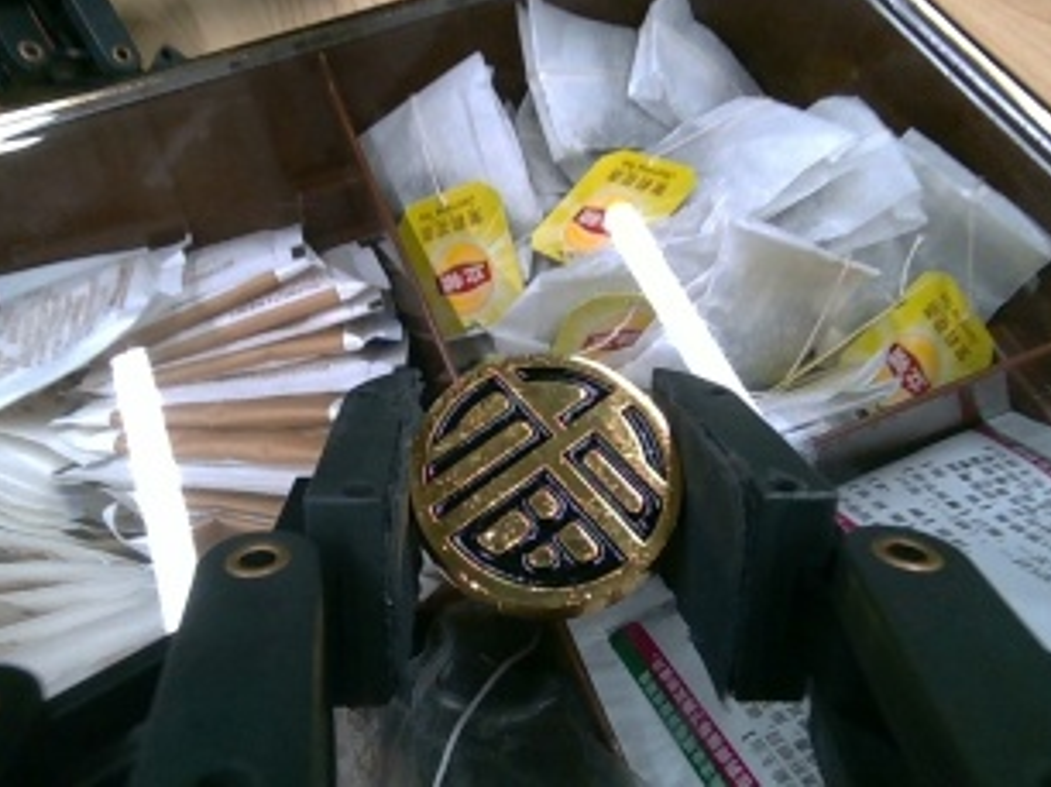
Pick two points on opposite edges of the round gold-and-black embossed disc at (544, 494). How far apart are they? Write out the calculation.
True span ≈ 3.1 cm
Edge pixels: (544, 355), (544, 610)
Apparent span = 610 − 355 = 255 px
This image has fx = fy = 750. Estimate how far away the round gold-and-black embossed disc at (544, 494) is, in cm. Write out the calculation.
Distance = focal length × true span / apparent span = 750 × 3.1 / 255 = 9.1 cm
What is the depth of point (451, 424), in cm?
9.0
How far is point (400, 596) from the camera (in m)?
0.077
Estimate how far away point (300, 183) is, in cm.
19.7
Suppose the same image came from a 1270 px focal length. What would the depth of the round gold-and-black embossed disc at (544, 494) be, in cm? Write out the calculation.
Distance = focal length × true span / apparent span = 1270 × 3.1 / 255 = 15.4 cm
